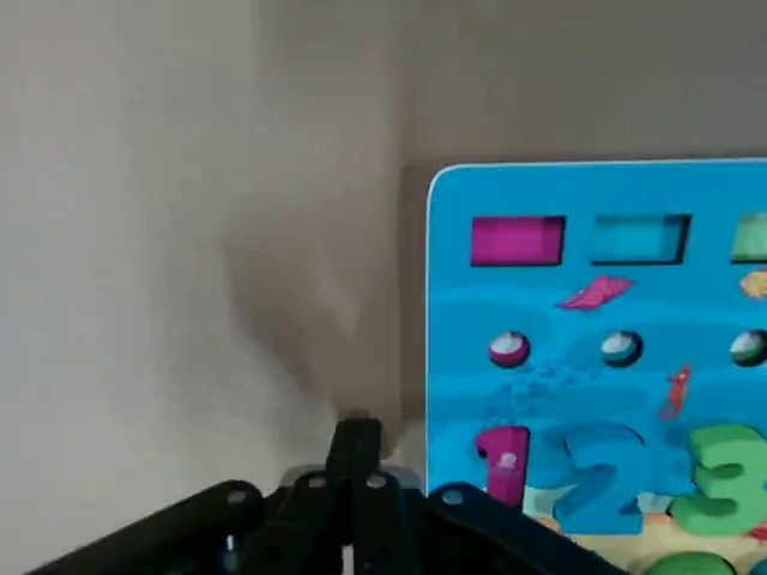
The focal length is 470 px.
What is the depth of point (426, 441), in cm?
15.3
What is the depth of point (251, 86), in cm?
12.2
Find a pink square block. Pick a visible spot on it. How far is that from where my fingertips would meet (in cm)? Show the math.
Where the fingertips would meet: at (361, 444), depth: about 15.6 cm
Pink square block: at (501, 240), depth: about 13.0 cm
Ahead = object depth - fingertip depth = 13.0 - 15.6 = -2.6 cm
Right of the fingertips: about 4.1 cm
Down from the fingertips: about -6.6 cm
Total distance = sqrt(ahead^2 + right^2 + down^2) = sqrt((-2.6)^2 + 4.1^2 + (-6.6)^2) = 8.2 cm
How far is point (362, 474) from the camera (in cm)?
11.4
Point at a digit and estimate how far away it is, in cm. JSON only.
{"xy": [728, 452], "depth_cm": 14.1}
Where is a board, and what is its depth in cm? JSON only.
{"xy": [597, 288], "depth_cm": 13.2}
